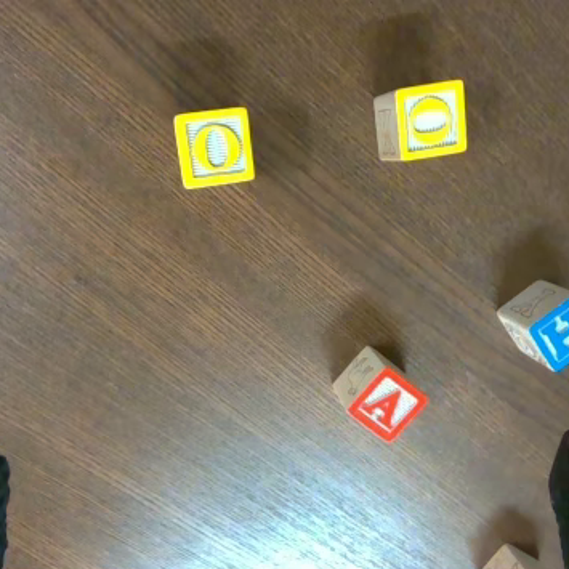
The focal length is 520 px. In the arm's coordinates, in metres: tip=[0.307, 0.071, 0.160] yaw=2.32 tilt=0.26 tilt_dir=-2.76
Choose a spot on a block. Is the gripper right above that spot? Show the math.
Block: at (420, 111)
Spot straight below the gripper: (229, 284)
Offset right in the image: about 0.081 m
Offset up in the image: about 0.081 m
Image right, in the arm's axes = (cos(yaw), sin(yaw)) = (cos(2.32), sin(2.32)) = (-0.681, 0.732)
Image up, in the arm's axes = (-sin(yaw), cos(yaw)) = (-0.732, -0.681)
Move = offset right * image right + offset up * image up = 0.081 * (-0.681, 0.732) + 0.081 * (-0.732, -0.681) = (-0.114, 0.004) m
Target = tip + move = (0.307, 0.071) + (-0.114, 0.004) = (0.193, 0.075) m
Distance to move = sqrt((-0.114)^2 + 0.004^2) = 0.114 m
Lined up (within 0.02 m)? 0.114 >= 0.02, so no
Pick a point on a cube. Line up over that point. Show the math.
Cube: at (545, 318)
Spot straight below the gripper: (229, 284)
Offset right in the image: about 0.151 m
Offset up in the image: about -0.012 m
Image right, in the arm's axes = (cos(yaw), sin(yaw)) = (cos(2.32), sin(2.32)) = (-0.681, 0.732)
Image up, in the arm's axes = (-sin(yaw), cos(yaw)) = (-0.732, -0.681)
Move = offset right * image right + offset up * image up = 0.151 * (-0.681, 0.732) + (-0.012) * (-0.732, -0.681) = (-0.094, 0.119) m
Target = tip + move = (0.307, 0.071) + (-0.094, 0.119) = (0.213, 0.190) m
Distance to move = sqrt((-0.094)^2 + 0.119^2) = 0.152 m
Already lined up (within 0.02 m)? 0.152 >= 0.02, so no
